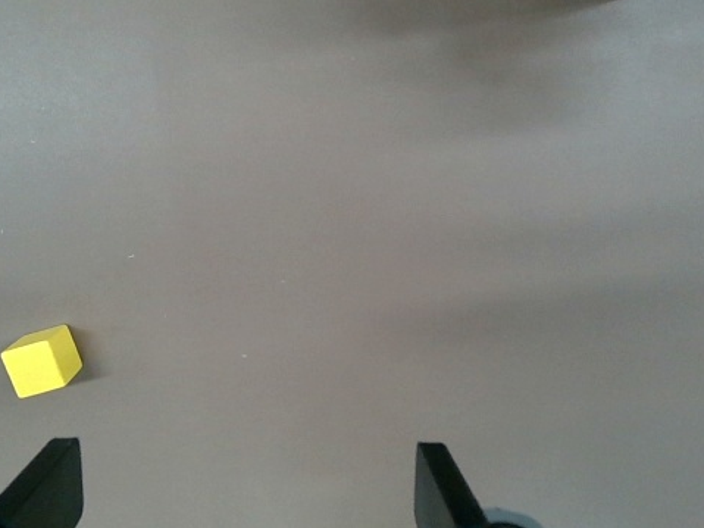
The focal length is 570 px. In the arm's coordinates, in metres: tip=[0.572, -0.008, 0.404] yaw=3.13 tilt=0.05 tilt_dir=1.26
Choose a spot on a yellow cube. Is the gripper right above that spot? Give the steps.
Yellow cube: at (41, 364)
Going straight down, the gripper lands at: (283, 241)
Offset right in the image ≈ -0.229 m
Offset up in the image ≈ -0.107 m
Image right, in the arm's axes = (cos(yaw), sin(yaw)) = (cos(3.13), sin(3.13)) = (-1.000, 0.012)
Image up, in the arm's axes = (-sin(yaw), cos(yaw)) = (-0.012, -1.000)
Move = offset right × image right + offset up × image up = -0.229 × (-1.000, 0.012) + (-0.107) × (-0.012, -1.000) = (0.230, 0.104) m
Goal = tip + move = (0.572, -0.008) + (0.230, 0.104) = (0.802, 0.096) m
Length of the move = √(0.230² + 0.104²) = 0.252 m
Lined up (within 0.02 m)? 0.252 ≥ 0.02, so no
